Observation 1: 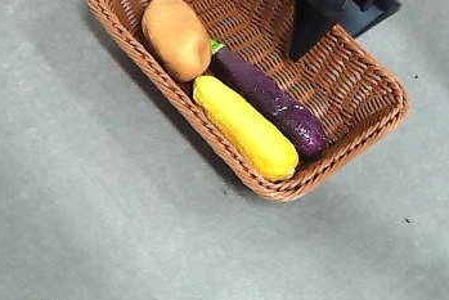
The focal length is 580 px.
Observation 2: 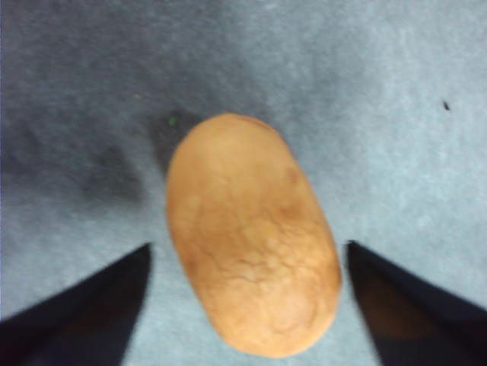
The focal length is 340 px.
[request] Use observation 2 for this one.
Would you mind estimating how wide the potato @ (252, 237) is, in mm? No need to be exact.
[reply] 51
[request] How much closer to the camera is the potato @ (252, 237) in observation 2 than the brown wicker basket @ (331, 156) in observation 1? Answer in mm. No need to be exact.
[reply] 410
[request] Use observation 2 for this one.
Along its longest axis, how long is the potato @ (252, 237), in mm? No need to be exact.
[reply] 89
